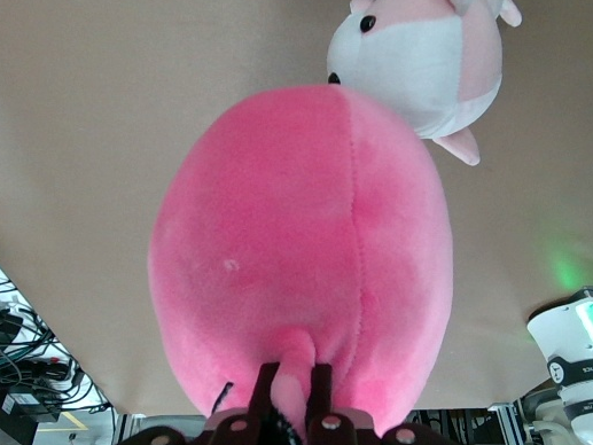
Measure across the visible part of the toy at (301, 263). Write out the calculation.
True size: about 13.9 cm
Endpoints: (149, 280), (452, 248)
Size in the image = sqrt((452 - 149)^2 + (280 - 248)^2) = 305 px
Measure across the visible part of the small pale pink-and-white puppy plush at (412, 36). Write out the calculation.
True size: about 9.9 cm
Endpoints: (346, 17), (501, 63)
Size in the image = sqrt((501 - 346)^2 + (63 - 17)^2) = 162 px
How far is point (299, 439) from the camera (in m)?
0.14
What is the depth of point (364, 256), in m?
0.18
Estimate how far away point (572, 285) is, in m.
0.79
